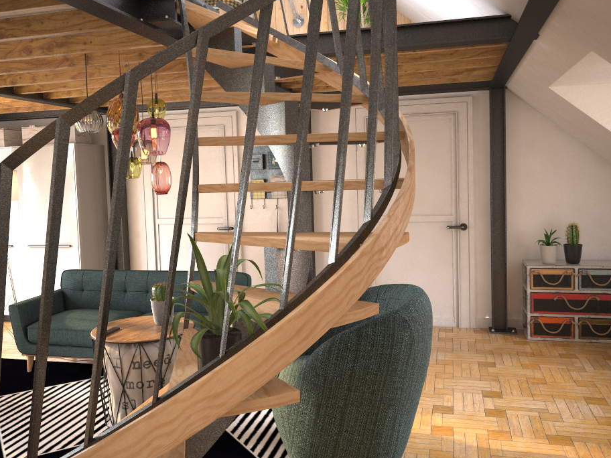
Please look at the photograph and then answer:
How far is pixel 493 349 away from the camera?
529 cm

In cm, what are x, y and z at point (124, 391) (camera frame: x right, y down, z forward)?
(-113, 102, 372)

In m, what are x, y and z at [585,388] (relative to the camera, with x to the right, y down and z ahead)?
(2.01, 1.14, 4.35)

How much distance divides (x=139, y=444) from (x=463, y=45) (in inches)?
117

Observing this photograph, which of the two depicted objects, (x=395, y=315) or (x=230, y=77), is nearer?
(x=395, y=315)

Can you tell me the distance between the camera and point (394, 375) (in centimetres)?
292

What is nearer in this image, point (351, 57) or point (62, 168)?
point (62, 168)

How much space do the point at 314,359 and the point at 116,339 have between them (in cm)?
145

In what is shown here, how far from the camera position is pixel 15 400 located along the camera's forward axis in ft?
14.3

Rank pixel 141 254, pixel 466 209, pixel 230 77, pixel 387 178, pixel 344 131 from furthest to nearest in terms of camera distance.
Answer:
pixel 141 254 > pixel 466 209 > pixel 230 77 > pixel 387 178 > pixel 344 131

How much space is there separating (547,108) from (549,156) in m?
0.64

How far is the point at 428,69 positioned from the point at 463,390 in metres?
2.44

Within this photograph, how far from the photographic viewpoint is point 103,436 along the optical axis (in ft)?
6.16

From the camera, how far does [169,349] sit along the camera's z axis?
3.75 metres

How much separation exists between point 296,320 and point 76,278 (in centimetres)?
405

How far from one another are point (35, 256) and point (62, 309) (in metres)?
1.41

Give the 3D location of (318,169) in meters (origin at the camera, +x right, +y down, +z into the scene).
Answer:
(0.14, -0.63, 6.26)

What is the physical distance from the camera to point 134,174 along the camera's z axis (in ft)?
13.0

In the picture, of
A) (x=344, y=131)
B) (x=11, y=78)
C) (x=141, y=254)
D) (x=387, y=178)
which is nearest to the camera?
(x=344, y=131)

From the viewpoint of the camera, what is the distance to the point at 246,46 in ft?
12.5

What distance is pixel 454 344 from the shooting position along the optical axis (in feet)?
18.0

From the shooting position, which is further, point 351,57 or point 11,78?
point 11,78

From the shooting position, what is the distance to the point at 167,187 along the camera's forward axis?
4144mm
